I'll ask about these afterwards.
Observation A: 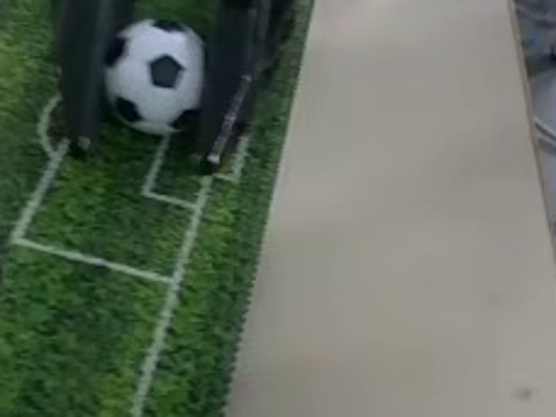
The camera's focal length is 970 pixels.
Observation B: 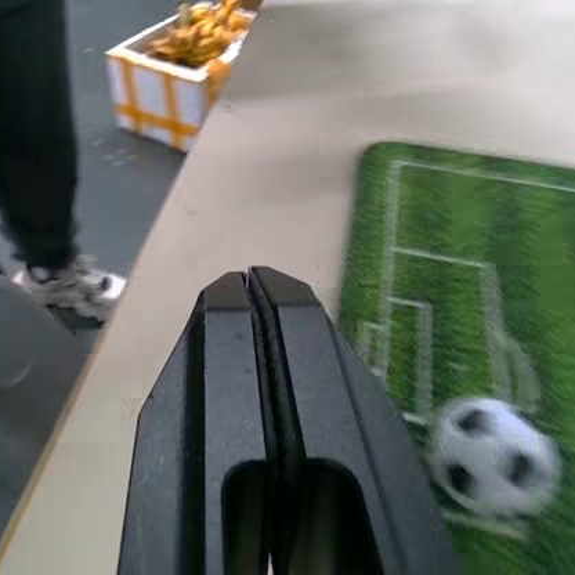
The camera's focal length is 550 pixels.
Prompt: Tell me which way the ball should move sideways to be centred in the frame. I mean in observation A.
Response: Right

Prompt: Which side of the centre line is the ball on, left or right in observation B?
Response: Right

